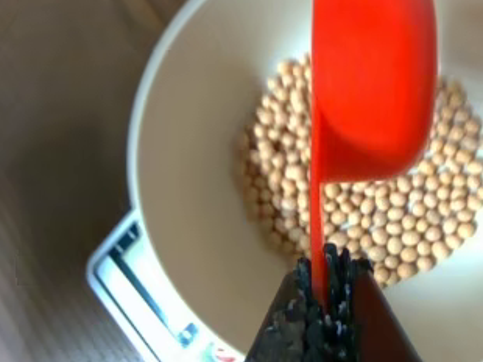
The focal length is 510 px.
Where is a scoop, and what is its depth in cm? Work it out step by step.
Pixel: (374, 66)
Endpoints: (312, 126), (429, 127)
Apparent size = sqrt((429 - 312)**2 + (127 - 126)**2) = 117 px
True size ~ 2.5 cm
Depth = focal length * true size / apparent size = 510 * 2.5 / 117 = 10.9 cm
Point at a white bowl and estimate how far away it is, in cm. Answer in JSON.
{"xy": [471, 308], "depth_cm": 18.5}
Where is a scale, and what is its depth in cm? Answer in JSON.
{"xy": [184, 351], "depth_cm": 25.6}
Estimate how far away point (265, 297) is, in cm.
20.5
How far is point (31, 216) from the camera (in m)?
0.31
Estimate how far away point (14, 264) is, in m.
0.30
